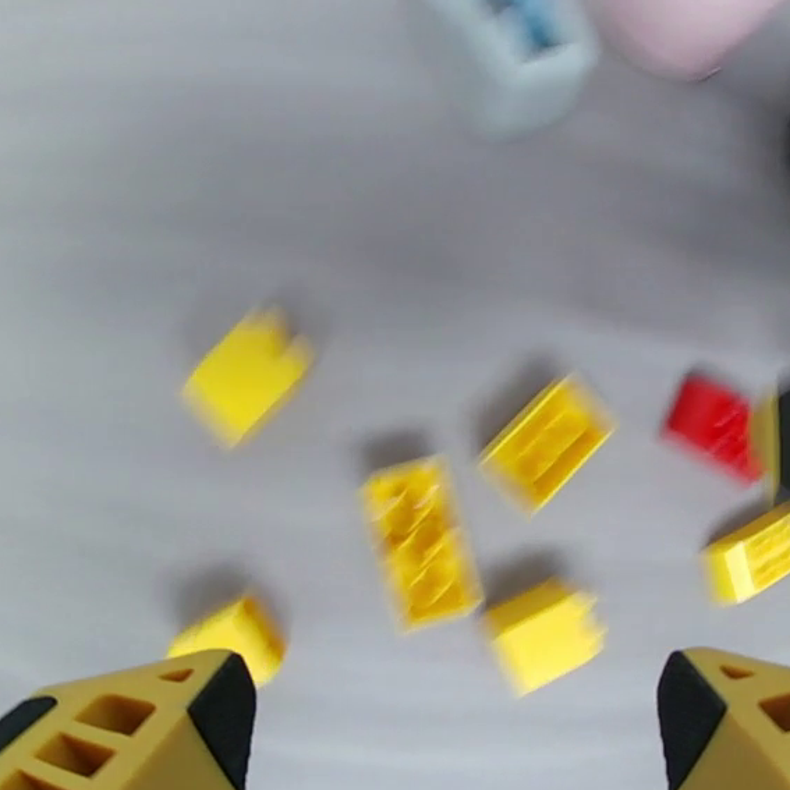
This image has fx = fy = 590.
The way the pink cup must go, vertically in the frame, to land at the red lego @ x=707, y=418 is down.
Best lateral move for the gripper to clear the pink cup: left.
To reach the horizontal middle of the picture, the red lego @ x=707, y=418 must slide left.
